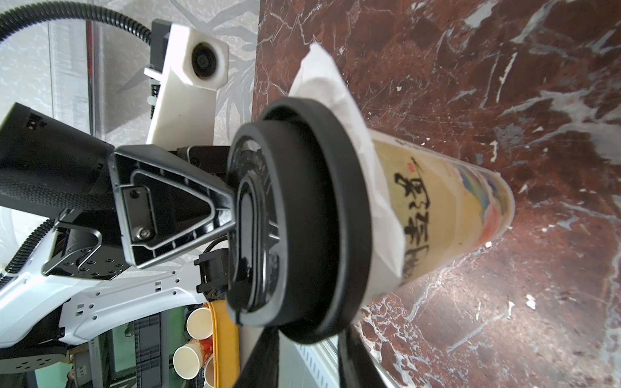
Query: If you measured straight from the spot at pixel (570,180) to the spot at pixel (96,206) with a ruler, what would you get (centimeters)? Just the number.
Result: 34.0
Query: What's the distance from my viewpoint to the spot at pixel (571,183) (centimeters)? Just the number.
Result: 14.3
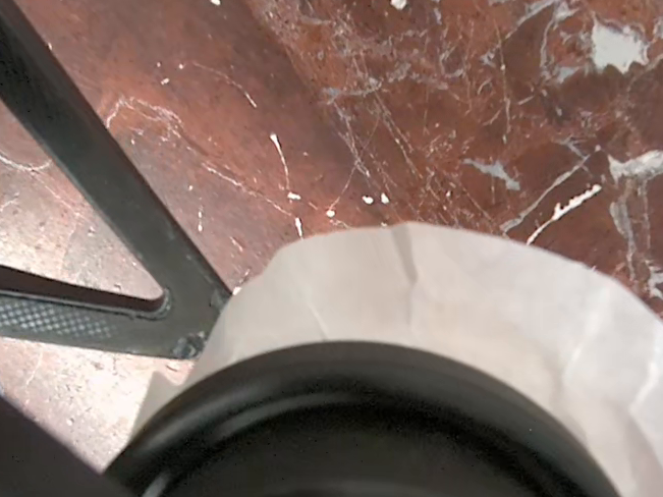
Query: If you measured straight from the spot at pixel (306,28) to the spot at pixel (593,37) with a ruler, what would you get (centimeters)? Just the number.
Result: 10.1
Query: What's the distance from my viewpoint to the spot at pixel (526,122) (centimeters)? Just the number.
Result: 25.3
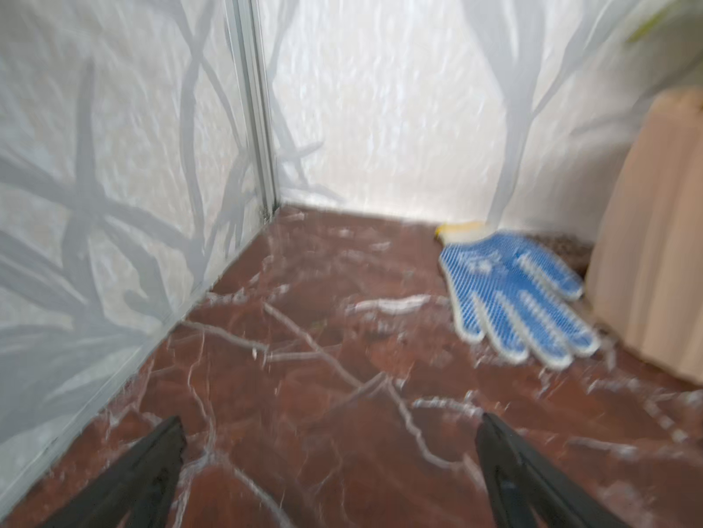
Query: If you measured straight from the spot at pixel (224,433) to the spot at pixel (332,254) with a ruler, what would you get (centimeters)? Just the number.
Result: 23.9
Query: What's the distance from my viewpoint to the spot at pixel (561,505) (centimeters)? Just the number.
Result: 6.7
